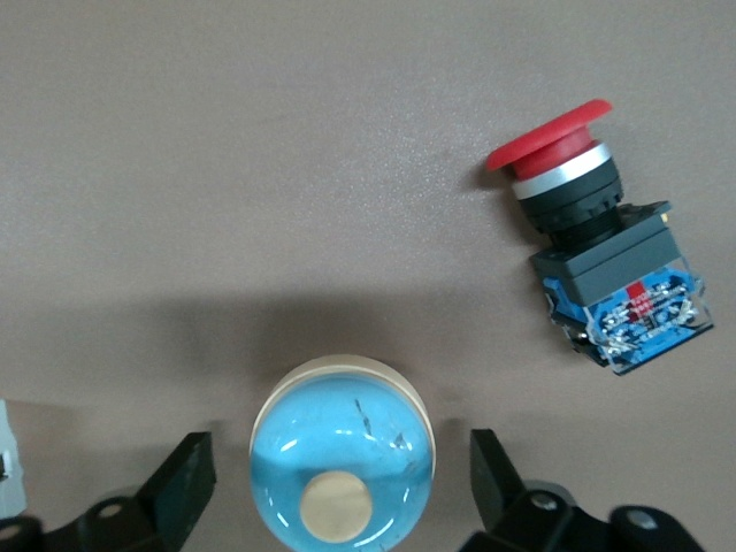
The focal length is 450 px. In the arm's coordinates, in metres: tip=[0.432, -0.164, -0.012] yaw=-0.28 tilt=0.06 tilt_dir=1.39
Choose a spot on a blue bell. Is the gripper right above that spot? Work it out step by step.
Blue bell: pixel (344, 452)
Where the gripper would land: (341, 439)
Gap right in the picture ≈ 0.004 m
Gap up in the picture ≈ 0.013 m, after correcting for the viewing angle (in raw pixels, the point is below the landing spot)
Picture right, in the arm's axes = (cos(yaw), sin(yaw)) = (cos(-0.28), sin(-0.28)) = (0.961, -0.276)
Picture up, in the arm's axes = (-sin(yaw), cos(yaw)) = (0.276, 0.961)
Move = gap right × picture right + gap up × picture up = 0.004 × (0.961, -0.276) + 0.013 × (0.276, 0.961) = (0.007, 0.011) m
Target = tip + move = (0.432, -0.164) + (0.007, 0.011) = (0.439, -0.153) m
Distance to move = √(0.007² + 0.011²) = 0.013 m
Lined up (within 0.02 m)? 0.013 < 0.02, so yes
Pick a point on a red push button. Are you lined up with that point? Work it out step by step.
Red push button: pixel (598, 269)
Where the gripper would land: (341, 439)
Gap right in the picture ≈ 0.078 m
Gap up in the picture ≈ 0.063 m
Picture right, in the arm's axes = (cos(yaw), sin(yaw)) = (cos(-0.28), sin(-0.28)) = (0.961, -0.276)
Picture up, in the arm's axes = (-sin(yaw), cos(yaw)) = (0.276, 0.961)
Move = gap right × picture right + gap up × picture up = 0.078 × (0.961, -0.276) + 0.063 × (0.276, 0.961) = (0.092, 0.039) m
Target = tip + move = (0.432, -0.164) + (0.092, 0.039) = (0.524, -0.125) m
Distance to move = √(0.092² + 0.039²) = 0.100 m
Lined up (within 0.02 m)? 0.100 ≥ 0.02, so no
